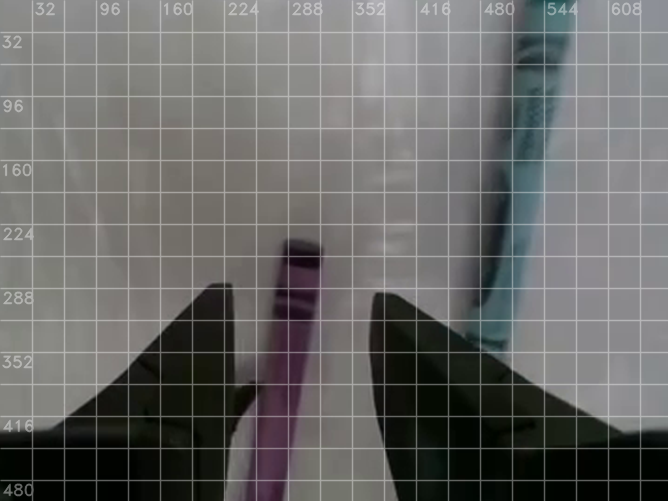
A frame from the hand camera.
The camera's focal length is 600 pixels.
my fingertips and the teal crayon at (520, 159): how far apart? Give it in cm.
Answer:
5.5 cm
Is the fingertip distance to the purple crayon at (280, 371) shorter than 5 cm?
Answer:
Yes
